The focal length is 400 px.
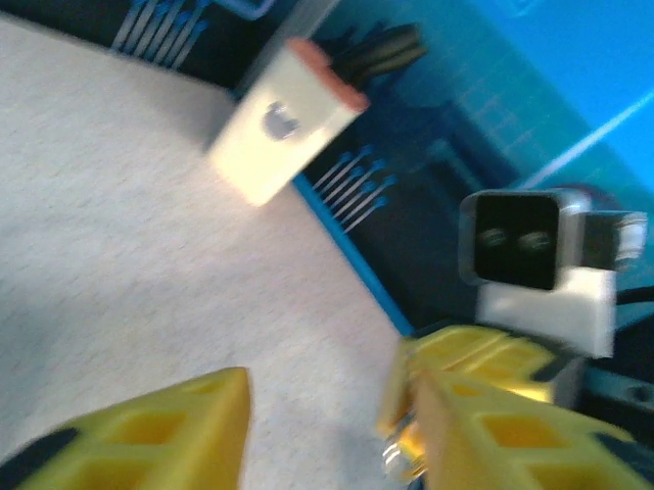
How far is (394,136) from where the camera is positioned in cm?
70.9

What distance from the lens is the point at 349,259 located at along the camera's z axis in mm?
720

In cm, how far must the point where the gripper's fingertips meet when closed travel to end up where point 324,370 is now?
39.8

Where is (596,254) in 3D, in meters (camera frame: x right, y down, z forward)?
(0.108, 0.004, 0.158)

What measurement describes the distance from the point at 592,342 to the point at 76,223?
1.303ft

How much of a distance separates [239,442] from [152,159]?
18.83 inches

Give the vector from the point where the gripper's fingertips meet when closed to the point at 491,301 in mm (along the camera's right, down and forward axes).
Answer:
(77, -7, 96)

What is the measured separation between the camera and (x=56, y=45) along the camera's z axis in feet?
1.651

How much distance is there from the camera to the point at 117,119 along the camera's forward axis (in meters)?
0.494

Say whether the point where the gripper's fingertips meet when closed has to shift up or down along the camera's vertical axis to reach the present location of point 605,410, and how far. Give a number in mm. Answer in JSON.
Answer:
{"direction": "down", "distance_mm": 29}

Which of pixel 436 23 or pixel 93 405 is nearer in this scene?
pixel 93 405

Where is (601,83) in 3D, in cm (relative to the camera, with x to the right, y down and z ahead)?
(38.3, -22.5, 54.9)

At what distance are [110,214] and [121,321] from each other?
12.1 cm

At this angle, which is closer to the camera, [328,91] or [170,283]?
[170,283]

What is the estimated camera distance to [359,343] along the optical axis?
0.563 metres

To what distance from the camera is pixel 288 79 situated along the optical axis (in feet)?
1.658

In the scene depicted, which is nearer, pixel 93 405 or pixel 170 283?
pixel 93 405

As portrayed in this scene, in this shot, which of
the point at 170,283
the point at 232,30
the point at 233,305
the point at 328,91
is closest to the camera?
the point at 170,283

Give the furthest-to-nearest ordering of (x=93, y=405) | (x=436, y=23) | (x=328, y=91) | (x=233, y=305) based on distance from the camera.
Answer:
(x=436, y=23) > (x=328, y=91) > (x=233, y=305) > (x=93, y=405)

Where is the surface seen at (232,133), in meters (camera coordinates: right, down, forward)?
(-0.133, -0.157, 0.561)

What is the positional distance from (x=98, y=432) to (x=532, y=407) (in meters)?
0.074

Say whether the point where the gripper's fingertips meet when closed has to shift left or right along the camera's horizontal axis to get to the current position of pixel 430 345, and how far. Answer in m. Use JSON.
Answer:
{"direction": "right", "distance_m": 0.037}

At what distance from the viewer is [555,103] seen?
580mm

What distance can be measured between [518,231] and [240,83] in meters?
0.762

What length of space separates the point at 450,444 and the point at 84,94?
0.564m

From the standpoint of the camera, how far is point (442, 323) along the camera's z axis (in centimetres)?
18.3

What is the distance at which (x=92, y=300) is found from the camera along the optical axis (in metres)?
0.325
